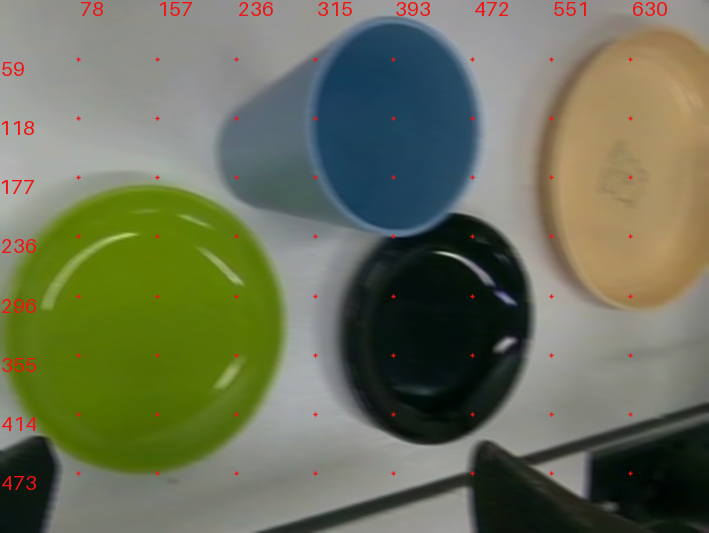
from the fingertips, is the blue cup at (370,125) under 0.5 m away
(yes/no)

Yes

